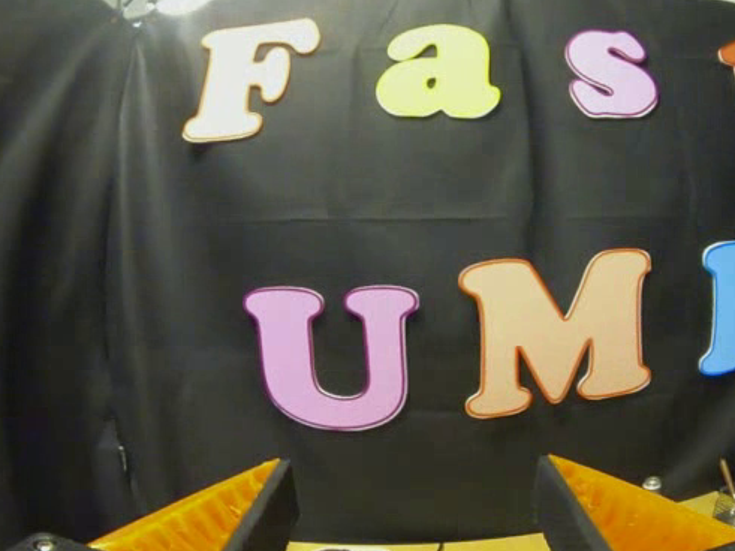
1. is the surface at (598, 352) closer than 2 m to the camera
(Y/N)
Y.
2. How far is the surface at (598, 352) away from the surface at (220, 3)? A rough figure will do.
~1.12 m.
3. Of the surface at (666, 436) and the surface at (220, 3), which has the smaller depth?
The surface at (666, 436).
4. Is it more than 0.32 m from the camera to the surface at (723, 51)? (Y/N)
Y.
5. how about the surface at (371, 153), is it farther than 1 m from the camera
(Y/N)
N.
6. The surface at (187, 129) is how far from the camera? A rough figure will do.
~0.86 m.
7. Say whether the surface at (464, 244) is located less than 2 m from the camera that shot this. (Y/N)
Y.
